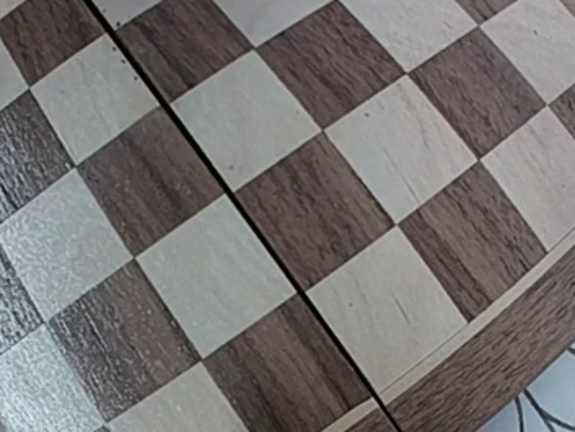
[request] At what distance from the camera does the point at x=131, y=38 appear (inches)? Roughly is fine. Digits only.
[reply] 6
[request] Camera-wise, the point at x=287, y=375 or the point at x=427, y=7, which is closer?
[reply] point at x=287, y=375
[request] How far from the camera would you say the point at x=274, y=240 is (inches)? Roughly is fine. Digits only.
[reply] 5
[request] the depth at the point at x=535, y=116 (inches)? Roughly is fine. Digits only.
[reply] 6
[request] Let me know the depth of the point at x=430, y=209. In inches, please. Roughly is fine. Digits only.
[reply] 5
[request] How far back from the lens is the point at x=333, y=305 (inches)? Roughly is fine. Digits only.
[reply] 5
